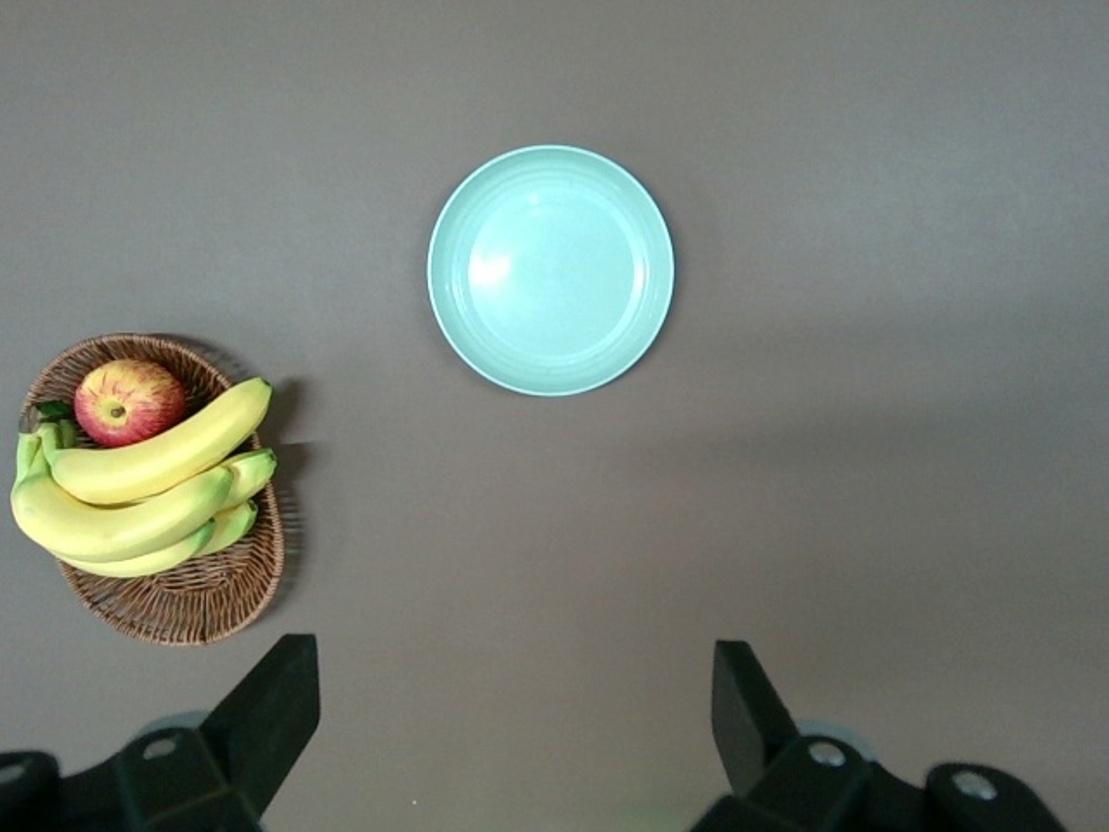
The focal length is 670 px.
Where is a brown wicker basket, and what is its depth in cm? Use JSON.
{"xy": [210, 597], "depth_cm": 60.9}
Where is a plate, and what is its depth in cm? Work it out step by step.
Position in the image: (551, 252)
Edge pixels: (551, 146), (551, 396)
Size in pixels = 396 − 146 = 250 px
Real size ≈ 19.9 cm
Depth = focal length × real size / size in pixels = 670 × 19.9 / 250 = 53.3 cm
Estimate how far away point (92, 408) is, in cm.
51.5
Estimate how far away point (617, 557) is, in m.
0.610
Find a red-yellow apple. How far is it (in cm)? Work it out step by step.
Position in the image: (129, 399)
Edge pixels: (113, 362), (144, 437)
Size in pixels = √((144 − 113)² + (437 − 362)²) = 81 px
Real size ≈ 6.3 cm
Depth = focal length × real size / size in pixels = 670 × 6.3 / 81 = 52.1 cm
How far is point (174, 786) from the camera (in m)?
0.094
